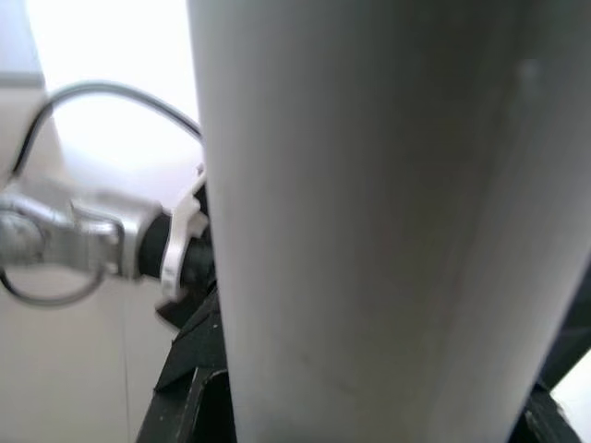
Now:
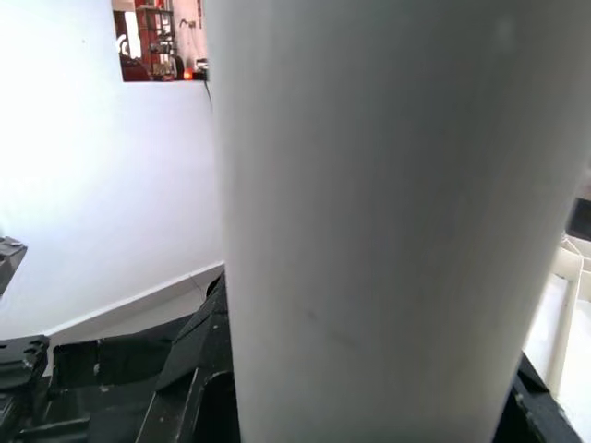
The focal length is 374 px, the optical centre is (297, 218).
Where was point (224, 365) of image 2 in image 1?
on the gripper
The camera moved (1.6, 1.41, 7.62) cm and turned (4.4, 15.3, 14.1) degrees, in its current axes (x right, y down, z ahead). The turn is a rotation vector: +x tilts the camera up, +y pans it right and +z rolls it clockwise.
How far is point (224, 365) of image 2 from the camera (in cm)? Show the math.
Match in image 1: it moves with the camera, so can't triangulate
Estimated depth: about 6.3 cm
